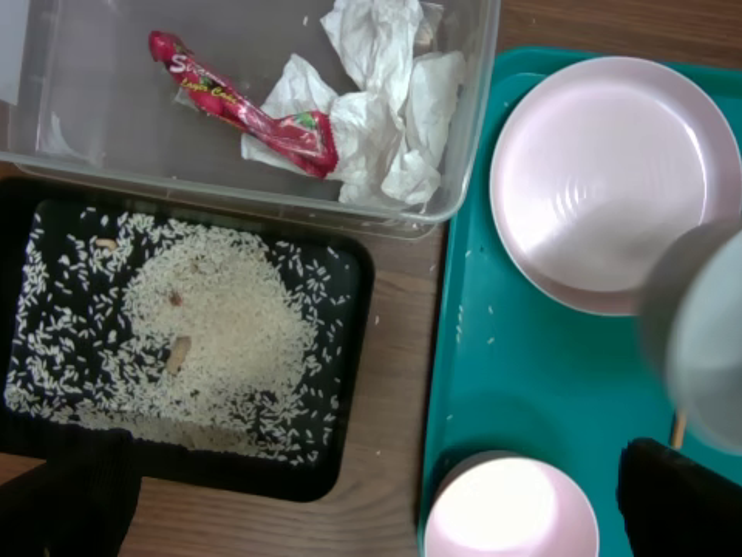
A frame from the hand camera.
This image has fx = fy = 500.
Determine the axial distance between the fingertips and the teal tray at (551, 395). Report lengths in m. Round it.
0.24 meters ahead.
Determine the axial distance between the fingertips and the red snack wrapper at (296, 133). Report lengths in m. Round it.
0.28 meters ahead.
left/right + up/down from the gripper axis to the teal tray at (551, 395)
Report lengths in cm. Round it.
Move 13 centimeters to the right and 18 centimeters down.
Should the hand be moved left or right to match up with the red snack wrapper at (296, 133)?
Pretty sure it's left.
